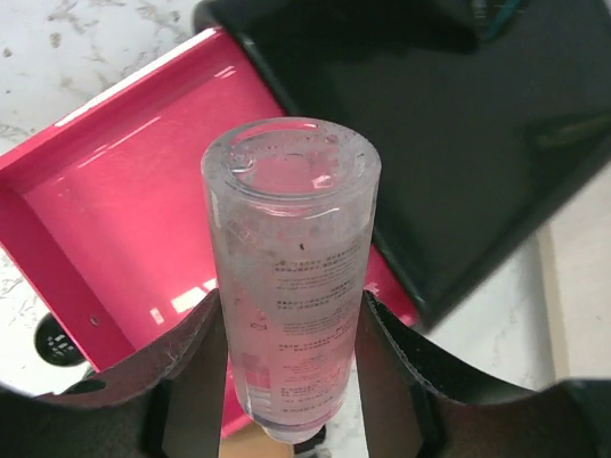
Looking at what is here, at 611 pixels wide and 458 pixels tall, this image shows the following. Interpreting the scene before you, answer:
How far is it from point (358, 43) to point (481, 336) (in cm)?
34.1

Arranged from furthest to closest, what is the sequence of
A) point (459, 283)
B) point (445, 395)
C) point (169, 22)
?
point (169, 22), point (459, 283), point (445, 395)

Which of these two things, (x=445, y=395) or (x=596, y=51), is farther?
(x=596, y=51)

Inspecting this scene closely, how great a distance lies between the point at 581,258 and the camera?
0.398 metres

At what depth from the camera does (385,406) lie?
95 mm

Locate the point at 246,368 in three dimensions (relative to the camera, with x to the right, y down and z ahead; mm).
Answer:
(-18, 43, 135)

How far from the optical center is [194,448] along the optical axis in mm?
92

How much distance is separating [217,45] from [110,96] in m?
0.054

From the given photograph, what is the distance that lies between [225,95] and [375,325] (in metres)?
0.168

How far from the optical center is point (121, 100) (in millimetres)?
206

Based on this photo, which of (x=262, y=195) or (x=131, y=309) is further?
(x=131, y=309)

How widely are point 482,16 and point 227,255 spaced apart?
17.2 cm

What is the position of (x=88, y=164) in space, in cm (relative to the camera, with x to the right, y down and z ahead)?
(-11.3, -3.4, 23.1)

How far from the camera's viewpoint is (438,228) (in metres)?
0.209

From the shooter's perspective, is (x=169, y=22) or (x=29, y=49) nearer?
(x=29, y=49)

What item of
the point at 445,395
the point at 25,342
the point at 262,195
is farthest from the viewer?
the point at 25,342

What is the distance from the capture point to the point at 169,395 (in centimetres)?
7.4

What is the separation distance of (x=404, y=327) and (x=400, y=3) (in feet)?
0.528

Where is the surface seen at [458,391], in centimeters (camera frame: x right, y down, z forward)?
(2.4, 2.6, 7.0)

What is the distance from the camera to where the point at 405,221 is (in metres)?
0.203

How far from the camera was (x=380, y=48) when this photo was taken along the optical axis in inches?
7.96

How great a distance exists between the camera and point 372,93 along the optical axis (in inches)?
7.88

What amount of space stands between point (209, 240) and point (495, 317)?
32.5cm
